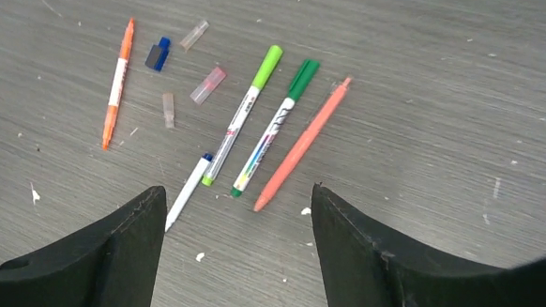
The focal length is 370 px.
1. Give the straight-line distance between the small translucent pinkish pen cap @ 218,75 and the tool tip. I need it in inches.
The distance from the fingertips to the small translucent pinkish pen cap @ 218,75 is 8.5 inches.
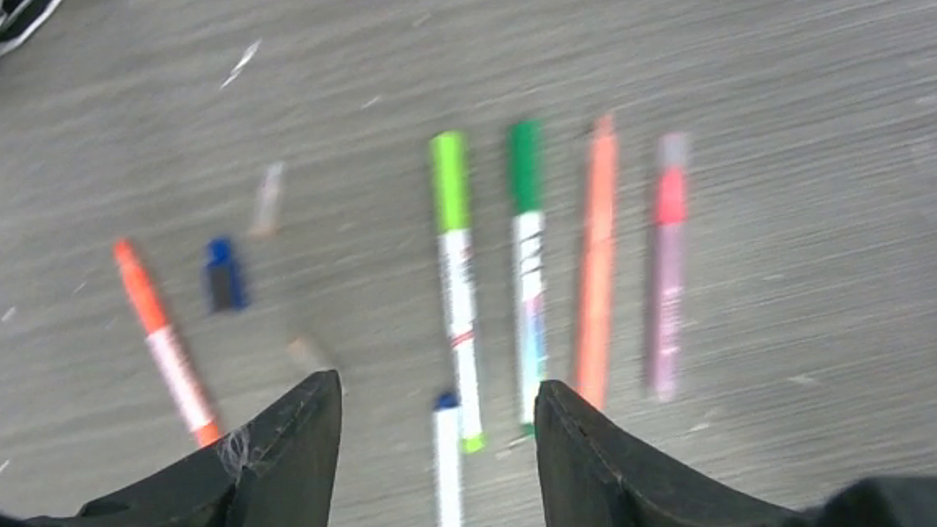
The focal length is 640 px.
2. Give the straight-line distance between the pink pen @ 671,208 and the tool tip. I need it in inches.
The distance from the fingertips to the pink pen @ 671,208 is 7.1 inches.
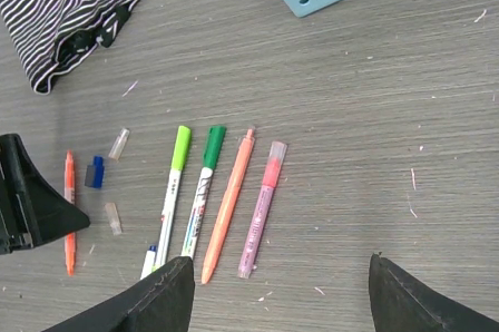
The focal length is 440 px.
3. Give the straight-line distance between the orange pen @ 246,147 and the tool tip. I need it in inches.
The distance from the fingertips to the orange pen @ 246,147 is 9.9 inches.
